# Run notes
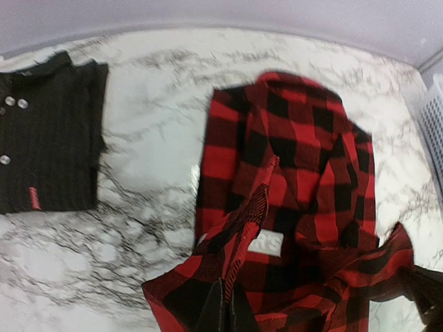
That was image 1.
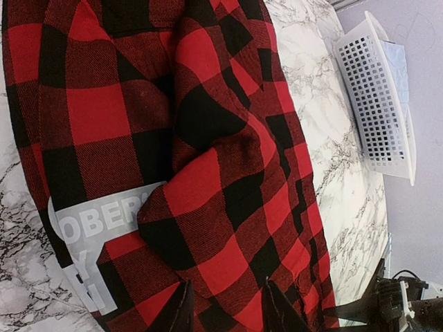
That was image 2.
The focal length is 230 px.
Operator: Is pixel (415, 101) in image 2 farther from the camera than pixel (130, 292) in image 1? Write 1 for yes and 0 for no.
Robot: 1
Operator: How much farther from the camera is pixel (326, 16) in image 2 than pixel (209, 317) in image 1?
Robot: 0.361 m.
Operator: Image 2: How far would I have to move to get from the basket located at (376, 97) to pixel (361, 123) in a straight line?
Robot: 0.066 m.
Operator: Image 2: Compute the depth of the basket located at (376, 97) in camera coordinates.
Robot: 0.354 m.
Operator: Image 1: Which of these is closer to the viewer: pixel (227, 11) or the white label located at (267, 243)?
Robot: The white label located at (267, 243).
